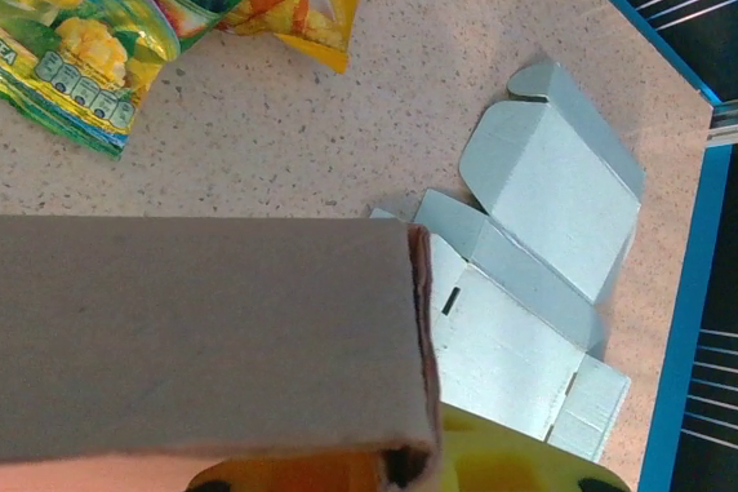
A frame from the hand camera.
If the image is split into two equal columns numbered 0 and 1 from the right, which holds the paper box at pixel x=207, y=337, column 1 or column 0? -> column 1
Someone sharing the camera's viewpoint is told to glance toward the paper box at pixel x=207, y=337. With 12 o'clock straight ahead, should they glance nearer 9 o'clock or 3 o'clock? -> 9 o'clock
